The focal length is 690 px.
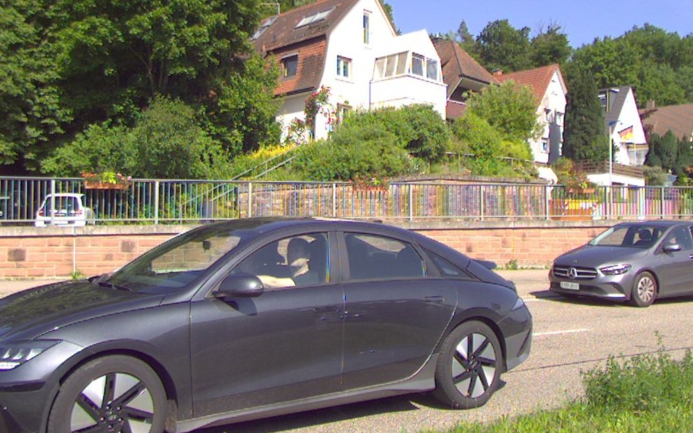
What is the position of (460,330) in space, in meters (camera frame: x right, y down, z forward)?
(0.90, 0.88, 5.63)

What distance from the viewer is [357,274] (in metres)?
5.18

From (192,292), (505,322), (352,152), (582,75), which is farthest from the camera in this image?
(582,75)

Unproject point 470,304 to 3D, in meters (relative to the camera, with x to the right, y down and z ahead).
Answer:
(0.97, 0.67, 5.53)

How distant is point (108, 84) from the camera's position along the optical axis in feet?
92.3

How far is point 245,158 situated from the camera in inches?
1061

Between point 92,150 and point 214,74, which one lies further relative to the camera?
point 214,74

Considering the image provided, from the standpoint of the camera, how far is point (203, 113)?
29.0 metres

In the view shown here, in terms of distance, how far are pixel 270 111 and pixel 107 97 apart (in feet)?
32.8

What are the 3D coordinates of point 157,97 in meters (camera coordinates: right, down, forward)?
(-8.13, -4.92, 28.72)

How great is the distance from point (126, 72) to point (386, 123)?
1129 centimetres

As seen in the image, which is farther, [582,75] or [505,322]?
[582,75]

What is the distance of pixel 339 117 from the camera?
27573 mm

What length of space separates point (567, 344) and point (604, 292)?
6.27 m

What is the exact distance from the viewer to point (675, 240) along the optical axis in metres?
13.5

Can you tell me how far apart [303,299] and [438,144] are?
2397cm

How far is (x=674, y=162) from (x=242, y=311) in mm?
66261

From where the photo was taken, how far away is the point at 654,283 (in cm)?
1327

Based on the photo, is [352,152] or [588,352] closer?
[588,352]

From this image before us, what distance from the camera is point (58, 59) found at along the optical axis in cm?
2729

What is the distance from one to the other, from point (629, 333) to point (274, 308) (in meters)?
6.50

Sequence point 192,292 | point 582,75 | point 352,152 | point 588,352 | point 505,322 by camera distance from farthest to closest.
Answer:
point 582,75
point 352,152
point 588,352
point 505,322
point 192,292

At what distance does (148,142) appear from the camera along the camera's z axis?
2594cm
